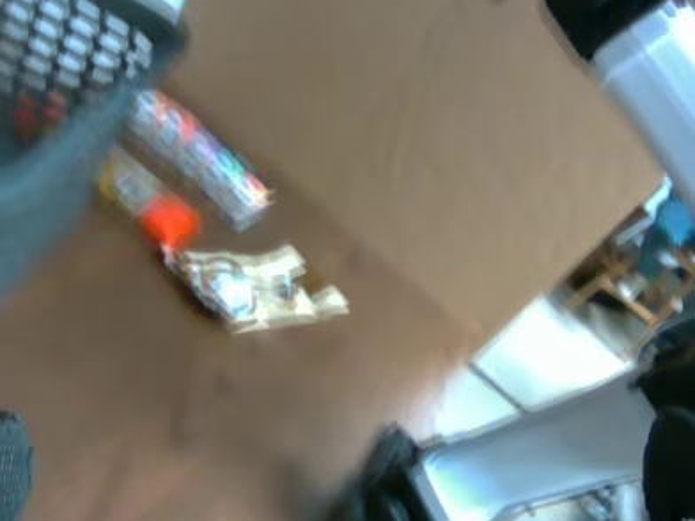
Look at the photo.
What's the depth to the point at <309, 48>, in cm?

97.1 centimeters

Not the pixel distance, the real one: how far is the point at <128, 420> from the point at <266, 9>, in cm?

73.1 centimeters

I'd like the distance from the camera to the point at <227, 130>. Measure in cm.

107.5 centimeters

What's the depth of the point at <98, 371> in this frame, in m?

0.569 meters

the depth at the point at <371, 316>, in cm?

90.3 centimeters

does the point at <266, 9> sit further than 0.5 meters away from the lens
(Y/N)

Y

